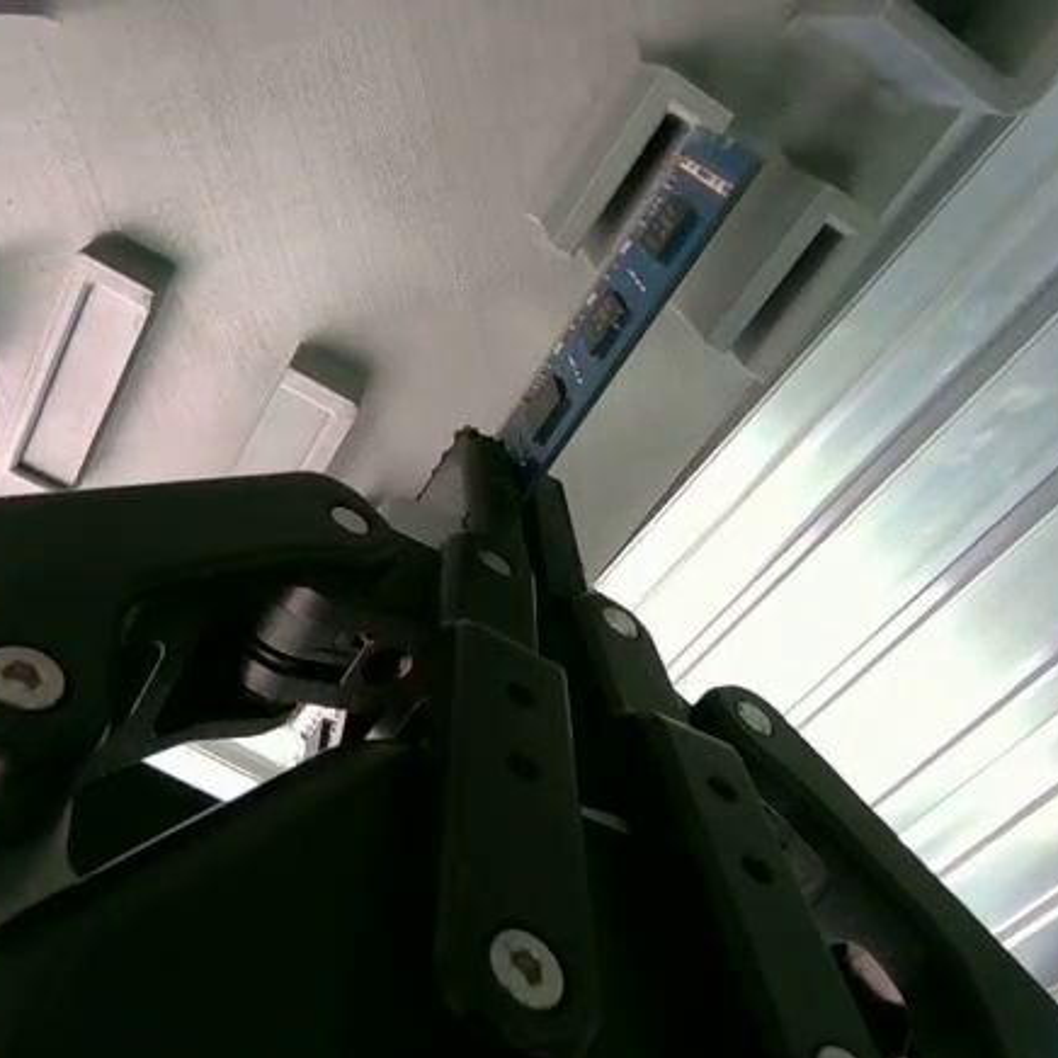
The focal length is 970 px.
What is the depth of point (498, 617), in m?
0.112
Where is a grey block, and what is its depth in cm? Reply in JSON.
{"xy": [117, 280], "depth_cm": 19.3}
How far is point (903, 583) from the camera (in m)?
0.245
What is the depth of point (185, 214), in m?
0.197
